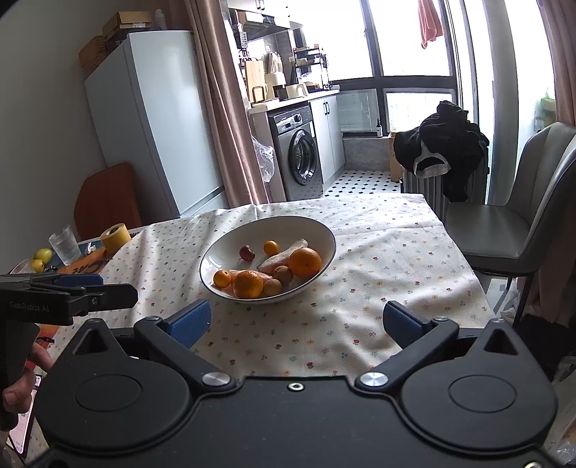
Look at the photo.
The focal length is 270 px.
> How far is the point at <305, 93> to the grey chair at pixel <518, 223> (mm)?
1846 millimetres
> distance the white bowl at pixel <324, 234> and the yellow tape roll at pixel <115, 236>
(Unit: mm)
526 millimetres
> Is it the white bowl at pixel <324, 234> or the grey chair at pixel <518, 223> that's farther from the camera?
The grey chair
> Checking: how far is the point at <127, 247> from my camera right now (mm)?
565 millimetres
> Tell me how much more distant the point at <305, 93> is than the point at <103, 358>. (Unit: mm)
1956 millimetres
